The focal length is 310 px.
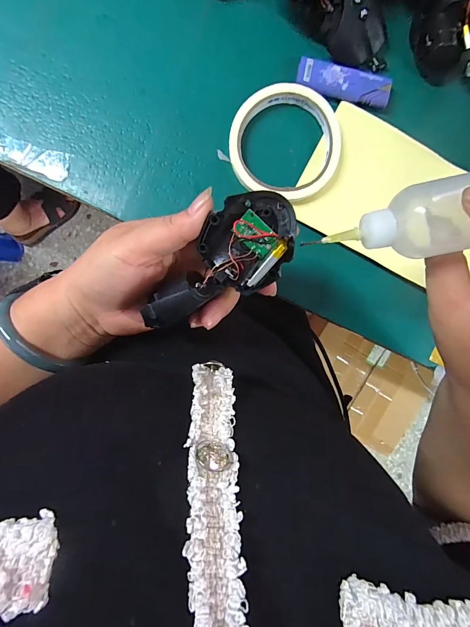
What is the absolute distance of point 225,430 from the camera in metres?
0.155

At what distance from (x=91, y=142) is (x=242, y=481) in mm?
286

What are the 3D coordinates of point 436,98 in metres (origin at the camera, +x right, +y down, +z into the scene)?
(0.183, -0.195, 0.285)

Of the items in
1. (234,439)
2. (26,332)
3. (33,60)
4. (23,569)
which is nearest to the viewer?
(23,569)

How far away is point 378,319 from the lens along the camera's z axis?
290mm

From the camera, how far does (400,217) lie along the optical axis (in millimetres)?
165

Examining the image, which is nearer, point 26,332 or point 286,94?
point 26,332

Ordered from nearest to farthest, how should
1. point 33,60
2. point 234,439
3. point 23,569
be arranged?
point 23,569, point 234,439, point 33,60

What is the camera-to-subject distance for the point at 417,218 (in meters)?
0.158

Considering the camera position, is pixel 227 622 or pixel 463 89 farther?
pixel 463 89

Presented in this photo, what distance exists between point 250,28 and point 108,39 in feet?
0.393

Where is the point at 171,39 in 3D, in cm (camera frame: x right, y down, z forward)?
(-5.4, -23.1, 26.5)

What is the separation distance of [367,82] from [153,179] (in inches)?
7.79

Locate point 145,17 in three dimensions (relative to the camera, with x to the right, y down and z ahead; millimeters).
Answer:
(-75, -246, 262)

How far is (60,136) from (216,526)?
1.016 ft

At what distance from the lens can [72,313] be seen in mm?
212

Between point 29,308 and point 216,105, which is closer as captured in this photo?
point 29,308

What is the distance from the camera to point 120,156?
0.891ft

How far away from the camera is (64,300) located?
0.209 m

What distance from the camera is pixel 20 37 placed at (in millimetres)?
260

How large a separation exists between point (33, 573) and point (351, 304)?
27.6 centimetres

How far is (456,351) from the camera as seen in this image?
0.603 ft

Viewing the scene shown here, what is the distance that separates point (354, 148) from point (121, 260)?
0.738 feet
